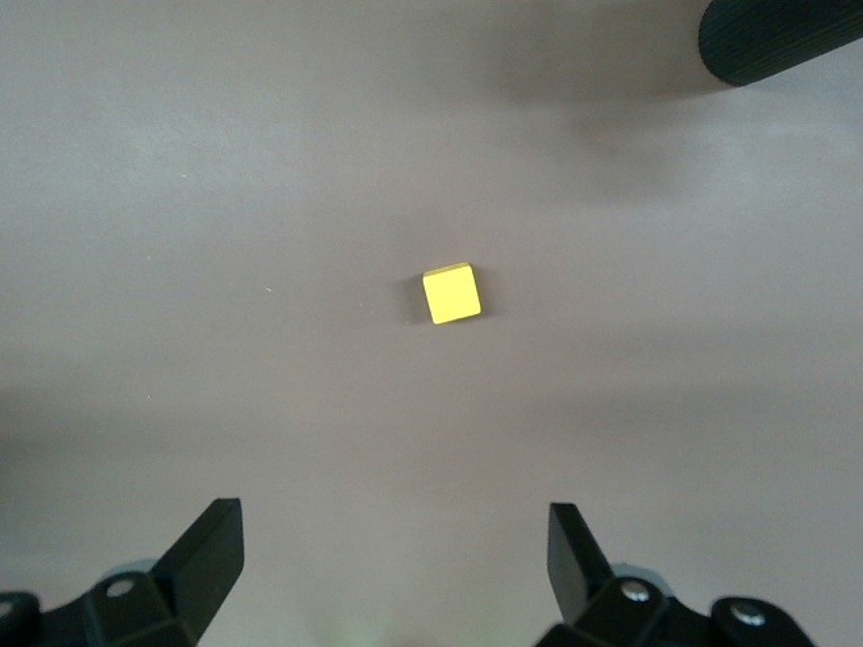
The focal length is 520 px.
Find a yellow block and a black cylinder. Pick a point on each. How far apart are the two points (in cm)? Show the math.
Yellow block: at (451, 286), depth ≈ 51.8 cm
Black cylinder: at (750, 39), depth ≈ 44.2 cm
Offset in the image plane ≈ 32.7 cm
Depth offset = 51.8 − 44.2 = 7.6 cm
Straight-line distance = √(offset in the image plane² + depth offset²) = √(32.7² + 7.6²) = 33.6 cm
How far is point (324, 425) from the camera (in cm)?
60.1
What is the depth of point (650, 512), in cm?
62.6
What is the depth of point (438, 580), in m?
0.644
